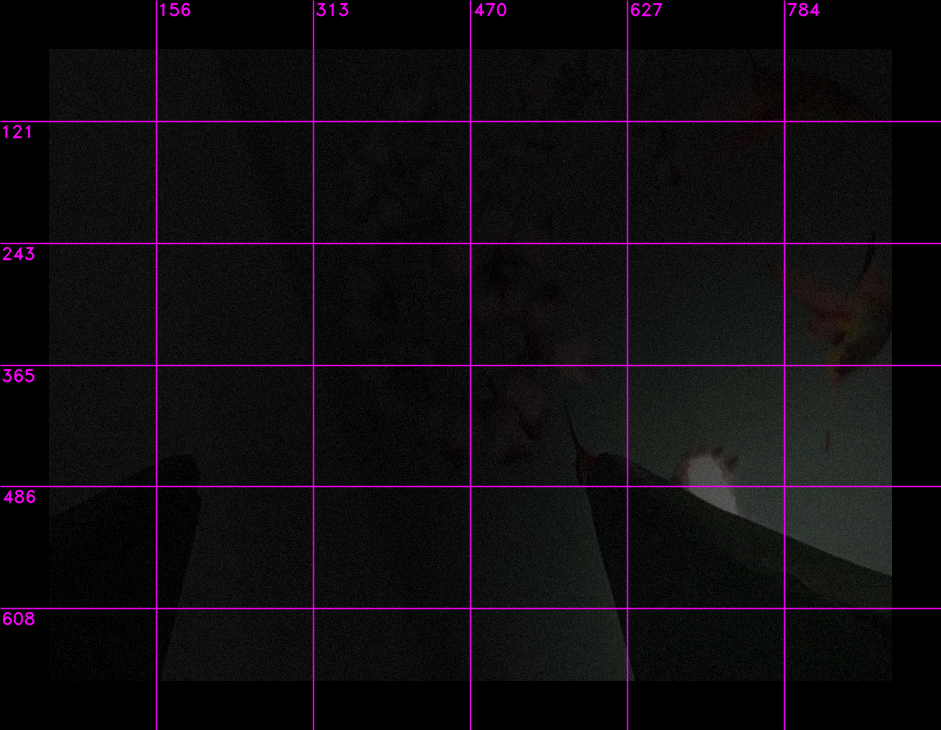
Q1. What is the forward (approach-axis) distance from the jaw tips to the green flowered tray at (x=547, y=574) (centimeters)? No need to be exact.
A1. 3 centimeters

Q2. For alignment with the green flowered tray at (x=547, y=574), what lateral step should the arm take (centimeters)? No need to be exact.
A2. Right 6 centimeters

